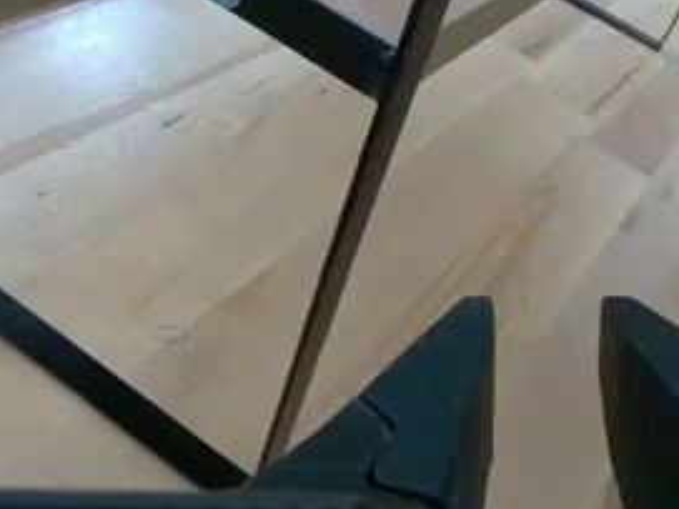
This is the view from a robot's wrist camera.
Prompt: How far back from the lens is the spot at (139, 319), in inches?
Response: Looks like 10.5 in.

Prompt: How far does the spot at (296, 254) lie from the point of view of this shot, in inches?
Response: Somewhere near 11.8 in.

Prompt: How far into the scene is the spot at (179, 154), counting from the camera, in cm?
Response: 32.3 cm, roughly.

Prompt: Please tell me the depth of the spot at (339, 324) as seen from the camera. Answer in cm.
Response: Maybe 28.0 cm.

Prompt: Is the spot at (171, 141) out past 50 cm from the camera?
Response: No

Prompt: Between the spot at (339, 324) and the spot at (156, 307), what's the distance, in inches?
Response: ~2.3 in

